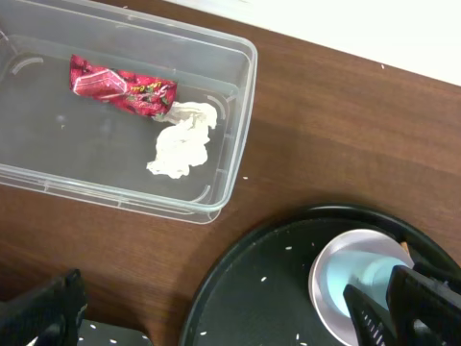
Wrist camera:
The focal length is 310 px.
<question>From this vantage point, how far off is the round black tray?
[A] 34.7 centimetres
[B] 75.1 centimetres</question>
<answer>A</answer>
<question>Quick check: width of the red wrapper?
[A] 4.6 centimetres
[B] 1.0 centimetres
[C] 2.7 centimetres
[D] 1.6 centimetres</question>
<answer>A</answer>
<question>What's the depth to the red wrapper?
[A] 70.0 centimetres
[B] 128.7 centimetres
[C] 236.8 centimetres
[D] 38.0 centimetres</question>
<answer>D</answer>
<question>Compute the real length of the red wrapper.
[A] 22.7 centimetres
[B] 13.3 centimetres</question>
<answer>B</answer>
